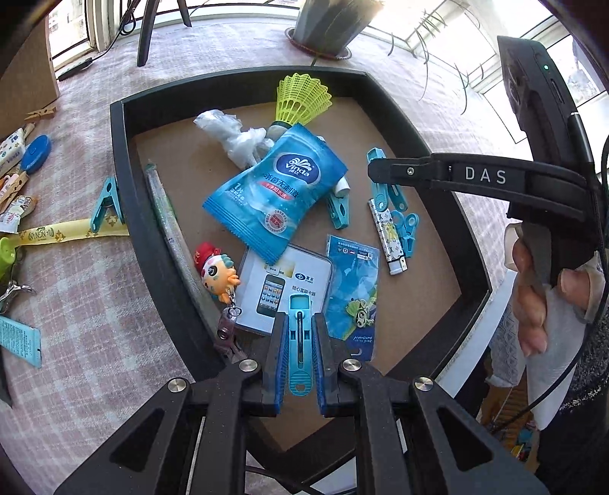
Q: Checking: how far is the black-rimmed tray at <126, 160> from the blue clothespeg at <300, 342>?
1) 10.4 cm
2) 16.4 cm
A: 2)
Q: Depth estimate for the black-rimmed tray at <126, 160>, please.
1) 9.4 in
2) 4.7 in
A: 2)
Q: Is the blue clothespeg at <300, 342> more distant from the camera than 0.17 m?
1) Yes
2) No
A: 2)
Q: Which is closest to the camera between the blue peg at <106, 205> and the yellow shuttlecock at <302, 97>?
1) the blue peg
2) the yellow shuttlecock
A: 1)
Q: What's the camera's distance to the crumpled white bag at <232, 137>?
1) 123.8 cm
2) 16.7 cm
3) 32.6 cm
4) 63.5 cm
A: 2)
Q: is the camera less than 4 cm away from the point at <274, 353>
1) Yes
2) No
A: 2)
